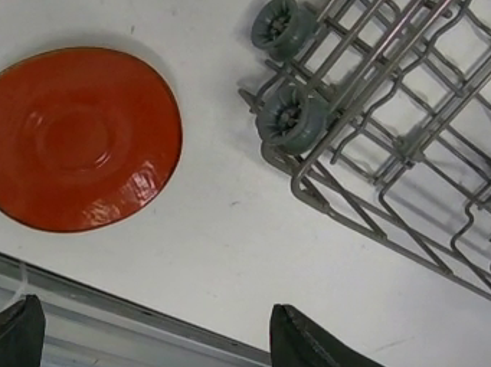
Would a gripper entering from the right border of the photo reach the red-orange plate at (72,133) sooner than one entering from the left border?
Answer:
no
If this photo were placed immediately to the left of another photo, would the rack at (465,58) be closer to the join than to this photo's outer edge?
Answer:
yes
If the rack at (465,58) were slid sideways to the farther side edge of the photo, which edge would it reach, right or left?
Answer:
left
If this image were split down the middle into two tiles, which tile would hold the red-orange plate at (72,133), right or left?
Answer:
left
